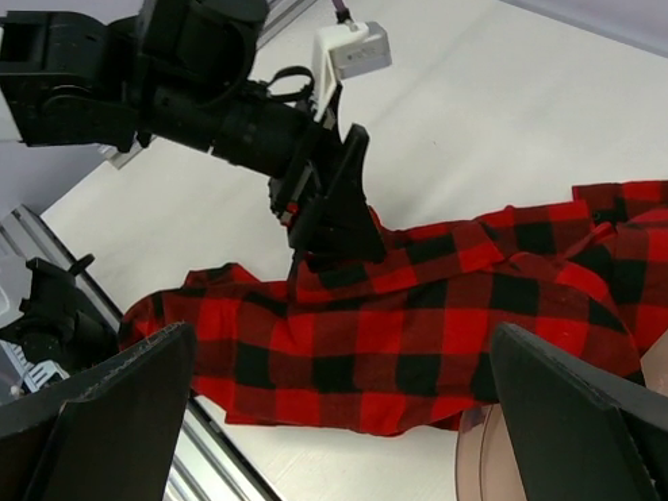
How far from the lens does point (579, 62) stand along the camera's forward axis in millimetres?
700

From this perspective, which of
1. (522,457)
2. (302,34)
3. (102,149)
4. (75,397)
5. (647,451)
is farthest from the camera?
(302,34)

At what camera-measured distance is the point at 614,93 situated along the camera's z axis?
25.95 inches

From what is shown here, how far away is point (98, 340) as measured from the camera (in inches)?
24.11

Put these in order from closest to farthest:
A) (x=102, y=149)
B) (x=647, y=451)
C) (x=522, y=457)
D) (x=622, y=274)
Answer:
(x=647, y=451) → (x=522, y=457) → (x=622, y=274) → (x=102, y=149)

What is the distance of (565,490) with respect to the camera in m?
0.099

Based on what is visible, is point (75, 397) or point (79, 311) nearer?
point (75, 397)

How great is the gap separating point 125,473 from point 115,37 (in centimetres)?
31.9

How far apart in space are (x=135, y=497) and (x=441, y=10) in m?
0.852

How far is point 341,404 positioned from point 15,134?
0.323 meters

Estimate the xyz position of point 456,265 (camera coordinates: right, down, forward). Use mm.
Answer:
(104, 13, 447)

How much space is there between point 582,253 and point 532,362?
0.362 metres

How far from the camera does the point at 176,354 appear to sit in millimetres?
135

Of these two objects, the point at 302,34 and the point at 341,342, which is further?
the point at 302,34

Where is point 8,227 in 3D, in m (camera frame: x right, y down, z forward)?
(-0.484, -0.034, 0.794)

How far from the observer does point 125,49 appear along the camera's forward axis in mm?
351

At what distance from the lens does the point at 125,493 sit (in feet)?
0.340

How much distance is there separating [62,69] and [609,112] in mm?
603

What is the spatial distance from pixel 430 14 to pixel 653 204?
45.0 centimetres

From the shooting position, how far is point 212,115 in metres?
0.364

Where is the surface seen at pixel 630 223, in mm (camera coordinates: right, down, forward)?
(270, -25, 473)

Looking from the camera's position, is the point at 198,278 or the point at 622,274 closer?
the point at 622,274

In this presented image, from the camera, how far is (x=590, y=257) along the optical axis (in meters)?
0.437
